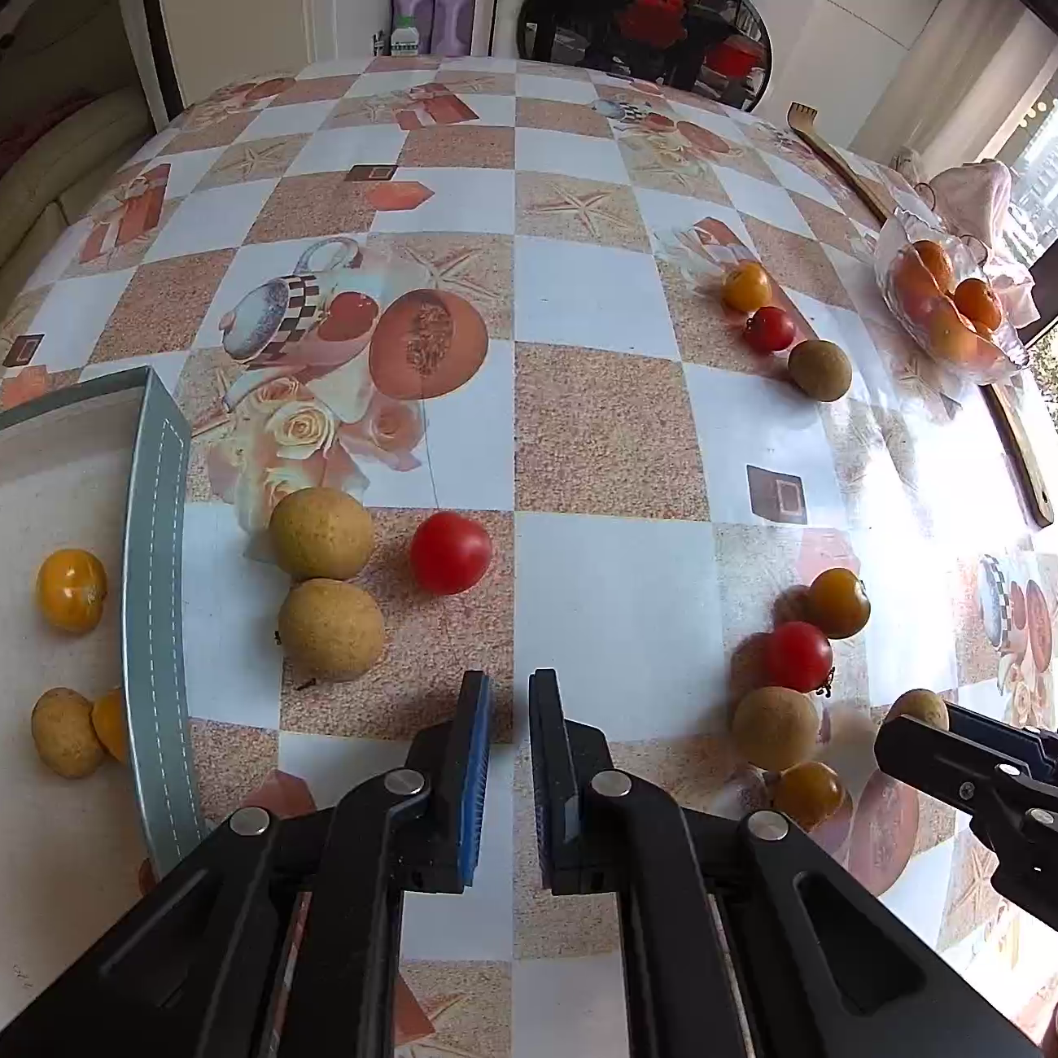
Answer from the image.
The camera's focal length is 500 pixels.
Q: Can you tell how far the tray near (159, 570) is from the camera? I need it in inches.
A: around 4.4 inches
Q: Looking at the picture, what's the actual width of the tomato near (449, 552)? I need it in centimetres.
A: around 2.1 centimetres
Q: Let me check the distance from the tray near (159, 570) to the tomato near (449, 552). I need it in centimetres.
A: around 8.1 centimetres
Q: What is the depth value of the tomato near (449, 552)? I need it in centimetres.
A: around 12.3 centimetres
